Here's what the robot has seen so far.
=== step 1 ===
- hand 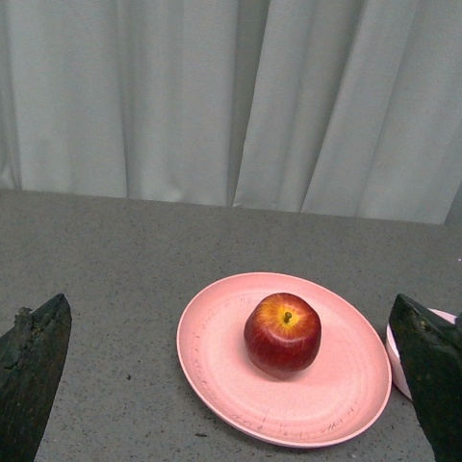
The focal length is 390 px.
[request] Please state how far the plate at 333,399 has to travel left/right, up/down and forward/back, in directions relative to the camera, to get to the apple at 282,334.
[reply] Left by 5.7 cm; up by 7.2 cm; back by 1.8 cm
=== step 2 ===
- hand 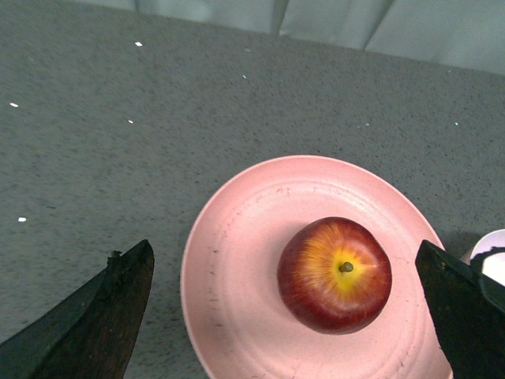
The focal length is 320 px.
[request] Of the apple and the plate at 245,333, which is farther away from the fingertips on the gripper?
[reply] The plate
